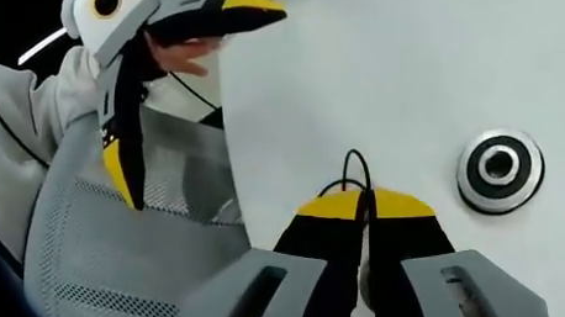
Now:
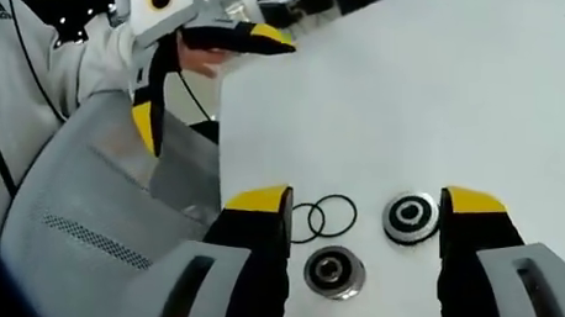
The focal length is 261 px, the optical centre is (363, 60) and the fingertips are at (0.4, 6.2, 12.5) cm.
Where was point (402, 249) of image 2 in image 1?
[493, 220]
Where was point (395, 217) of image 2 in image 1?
[476, 174]
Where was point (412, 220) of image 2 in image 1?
[505, 177]
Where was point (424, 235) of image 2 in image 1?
[525, 197]
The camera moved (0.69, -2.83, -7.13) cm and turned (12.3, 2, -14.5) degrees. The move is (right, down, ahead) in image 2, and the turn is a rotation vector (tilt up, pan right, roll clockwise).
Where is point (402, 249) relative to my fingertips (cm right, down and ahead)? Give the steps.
In image 1: (493, 220)
Lens distortion: too large to triangulate
Estimated depth: about 15.1 cm
Right of the camera: about 2.8 cm
Down from the camera: about 13.7 cm
Offset = (right, down, depth) - fingertips = (2.8, 13.7, 15.1) - (0.4, 6.2, 12.5) = (2.4, 7.5, 2.6) cm
Would the fingertips close on that exact spot? no
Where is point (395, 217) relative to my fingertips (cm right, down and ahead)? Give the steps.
In image 1: (476, 174)
Lens distortion: too large to triangulate
Estimated depth: about 16.0 cm
Right of the camera: about 2.3 cm
Down from the camera: about 11.2 cm
Offset = (right, down, depth) - fingertips = (2.3, 11.2, 16.0) - (0.4, 6.2, 12.5) = (1.9, 5.0, 3.5) cm
Would the fingertips close on that exact spot? no
